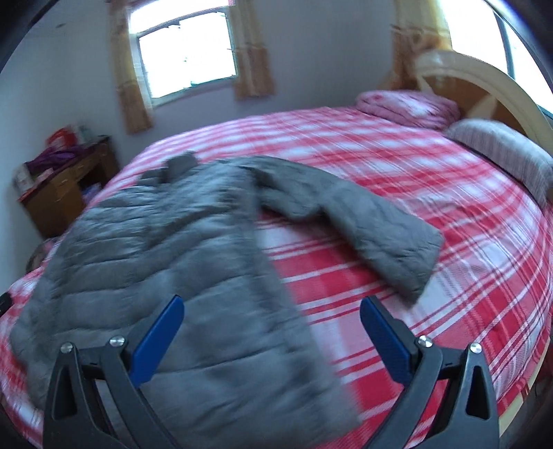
1. Is the distance from the camera to the spot at pixel (292, 84) greater than the distance to the spot at pixel (424, 315)? Write 1 for yes and 0 for no.
1
2. is the spot at pixel (405, 145) nearer to camera compared to the spot at pixel (204, 222)
Write 1 for yes and 0 for no.
0
3. Does the spot at pixel (128, 177) or the spot at pixel (308, 72) sit farther from the camera?
spot at pixel (308, 72)
4. How far off is the spot at pixel (244, 401) from whoever took this picture? (in cm)
10.2
